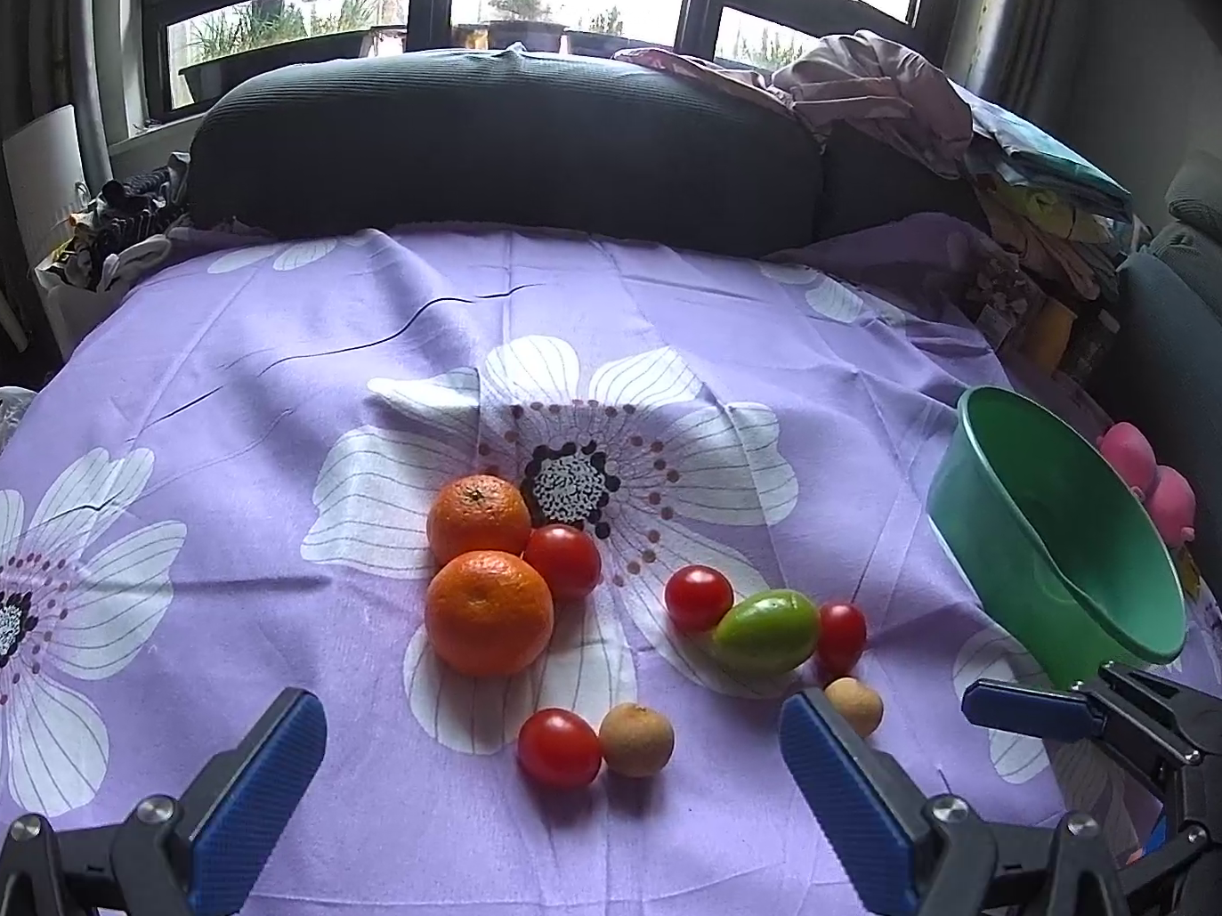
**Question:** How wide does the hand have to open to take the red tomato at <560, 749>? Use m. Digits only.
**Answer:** 0.027

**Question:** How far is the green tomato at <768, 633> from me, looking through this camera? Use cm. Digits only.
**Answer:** 19.1

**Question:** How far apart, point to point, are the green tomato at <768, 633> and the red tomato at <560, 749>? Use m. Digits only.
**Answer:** 0.089

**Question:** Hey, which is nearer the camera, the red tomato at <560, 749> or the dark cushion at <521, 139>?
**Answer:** red tomato

